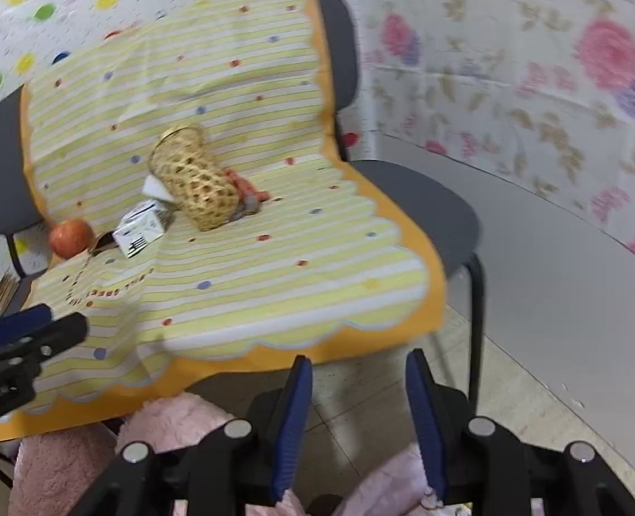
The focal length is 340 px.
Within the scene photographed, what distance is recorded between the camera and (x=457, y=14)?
1.595 feet

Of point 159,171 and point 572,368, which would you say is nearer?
point 159,171

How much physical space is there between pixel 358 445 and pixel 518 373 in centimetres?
40.6

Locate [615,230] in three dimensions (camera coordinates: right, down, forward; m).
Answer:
(0.446, -0.053, 0.372)

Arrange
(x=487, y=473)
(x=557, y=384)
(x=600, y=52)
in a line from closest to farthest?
(x=487, y=473) → (x=600, y=52) → (x=557, y=384)

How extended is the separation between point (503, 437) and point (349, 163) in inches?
21.52

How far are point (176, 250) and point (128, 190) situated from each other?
0.778 ft

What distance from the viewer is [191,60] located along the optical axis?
0.486 m

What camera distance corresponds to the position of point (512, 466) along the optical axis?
0.054m

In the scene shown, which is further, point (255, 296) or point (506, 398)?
point (506, 398)

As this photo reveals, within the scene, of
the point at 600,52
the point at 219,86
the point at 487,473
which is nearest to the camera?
the point at 487,473

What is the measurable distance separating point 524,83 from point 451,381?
0.635m

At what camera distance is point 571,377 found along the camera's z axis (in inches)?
20.90

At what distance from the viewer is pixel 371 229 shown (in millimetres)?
368

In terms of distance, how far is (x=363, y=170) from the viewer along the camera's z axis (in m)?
0.526

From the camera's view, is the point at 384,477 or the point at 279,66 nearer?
the point at 384,477

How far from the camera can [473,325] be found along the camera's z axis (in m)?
0.392

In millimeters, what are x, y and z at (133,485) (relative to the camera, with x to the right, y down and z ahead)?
(-42, 47, 54)

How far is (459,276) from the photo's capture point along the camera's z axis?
80.2 centimetres

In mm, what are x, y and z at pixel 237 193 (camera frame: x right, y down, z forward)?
(-104, -83, 430)

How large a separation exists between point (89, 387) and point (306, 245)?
0.878ft

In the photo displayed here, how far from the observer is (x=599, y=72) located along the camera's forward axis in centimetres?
30.4

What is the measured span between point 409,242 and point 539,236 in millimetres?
366
